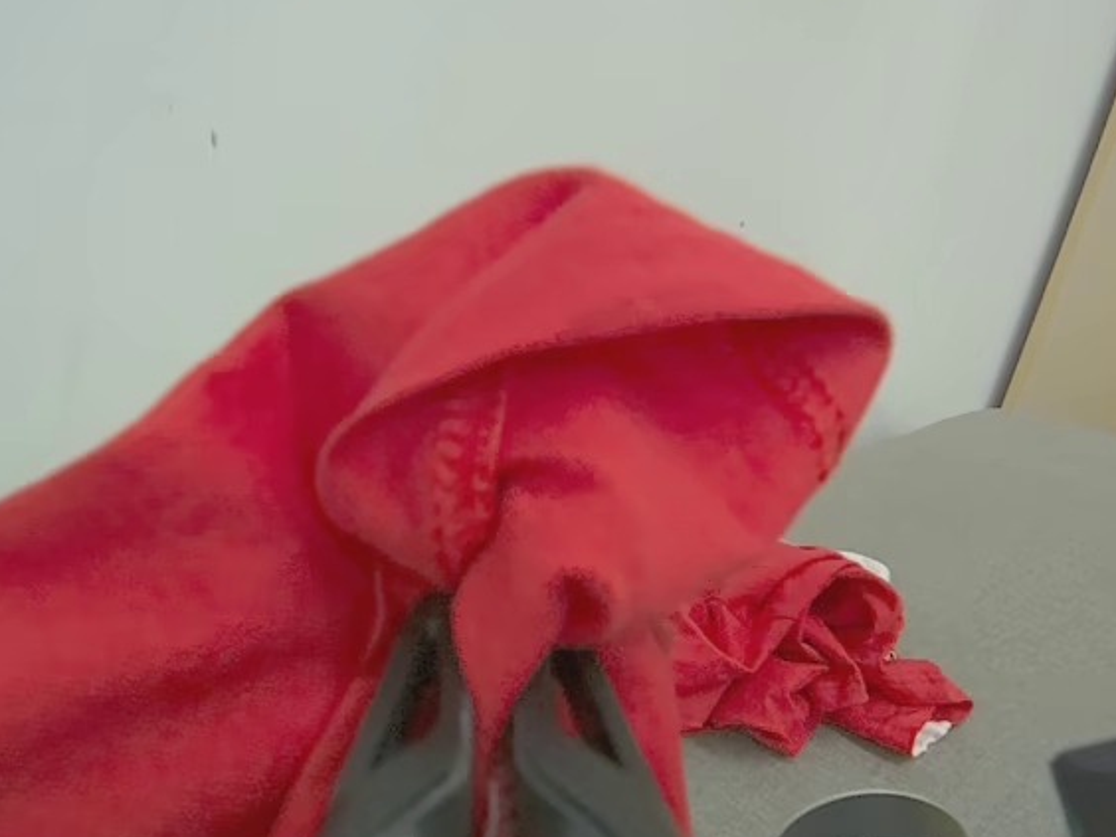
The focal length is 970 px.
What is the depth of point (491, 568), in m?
0.09
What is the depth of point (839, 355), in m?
0.11
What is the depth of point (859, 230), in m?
1.08
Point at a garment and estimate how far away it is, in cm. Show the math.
Position in the image: (788, 642)
Edge pixels: (822, 721), (825, 551)
Size in the image = √((825 - 822)² + (721 - 551)²) = 170 px
Actual size ≈ 9.1 cm
Depth = focal length × actual size / size in the image = 970 × 9.1 / 170 = 51.9 cm
